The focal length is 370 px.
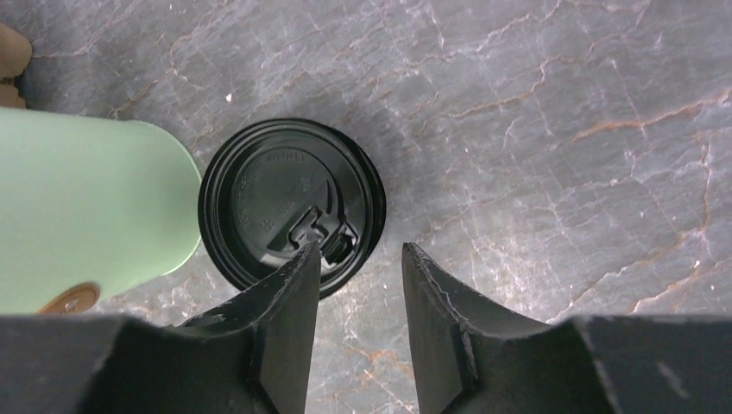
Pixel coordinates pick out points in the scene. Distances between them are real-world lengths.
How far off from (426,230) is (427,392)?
0.432 ft

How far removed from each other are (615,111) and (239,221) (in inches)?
7.80

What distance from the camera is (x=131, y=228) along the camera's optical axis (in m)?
0.185

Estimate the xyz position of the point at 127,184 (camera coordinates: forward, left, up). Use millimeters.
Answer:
(184, 118, 12)

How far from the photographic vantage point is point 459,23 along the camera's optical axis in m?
0.197

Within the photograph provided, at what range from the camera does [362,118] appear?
214 mm

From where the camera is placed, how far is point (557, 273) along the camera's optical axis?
204 millimetres

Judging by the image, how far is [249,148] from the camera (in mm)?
185

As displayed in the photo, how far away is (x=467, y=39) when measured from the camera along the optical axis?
0.198 meters

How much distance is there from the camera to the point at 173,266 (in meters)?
0.244

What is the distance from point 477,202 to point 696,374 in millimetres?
181

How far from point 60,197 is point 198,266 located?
10.8 centimetres

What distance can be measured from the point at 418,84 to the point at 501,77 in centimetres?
4.4

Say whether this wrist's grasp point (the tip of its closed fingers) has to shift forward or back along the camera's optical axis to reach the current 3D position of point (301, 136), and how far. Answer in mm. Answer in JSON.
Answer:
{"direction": "forward", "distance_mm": 34}

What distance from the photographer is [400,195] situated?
216 millimetres

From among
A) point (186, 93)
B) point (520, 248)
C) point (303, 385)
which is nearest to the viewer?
point (303, 385)

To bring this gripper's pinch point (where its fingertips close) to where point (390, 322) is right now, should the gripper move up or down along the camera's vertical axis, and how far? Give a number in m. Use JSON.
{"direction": "down", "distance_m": 0.053}

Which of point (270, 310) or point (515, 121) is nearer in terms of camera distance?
point (270, 310)

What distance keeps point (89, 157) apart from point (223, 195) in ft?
0.203

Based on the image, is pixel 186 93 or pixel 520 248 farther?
pixel 186 93

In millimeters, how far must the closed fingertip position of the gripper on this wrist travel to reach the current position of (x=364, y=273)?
80

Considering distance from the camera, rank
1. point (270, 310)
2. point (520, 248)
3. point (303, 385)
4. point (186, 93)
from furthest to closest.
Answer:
point (186, 93) → point (520, 248) → point (303, 385) → point (270, 310)

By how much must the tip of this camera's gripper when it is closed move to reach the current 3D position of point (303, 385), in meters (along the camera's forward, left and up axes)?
(-0.043, 0.016, -0.034)

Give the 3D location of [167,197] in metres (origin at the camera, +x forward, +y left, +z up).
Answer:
(0.210, 0.111, 0.006)

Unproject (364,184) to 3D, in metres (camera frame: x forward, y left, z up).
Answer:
(0.184, 0.000, 0.012)

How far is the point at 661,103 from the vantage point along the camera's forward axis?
18.4 cm
